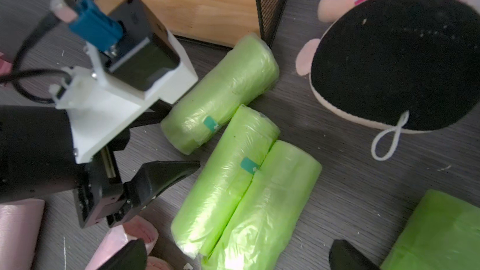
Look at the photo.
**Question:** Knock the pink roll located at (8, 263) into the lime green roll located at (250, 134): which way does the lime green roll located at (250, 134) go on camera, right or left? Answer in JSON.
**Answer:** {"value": "right"}

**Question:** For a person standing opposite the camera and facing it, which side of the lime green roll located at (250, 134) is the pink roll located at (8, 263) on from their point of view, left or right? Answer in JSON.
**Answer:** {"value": "right"}

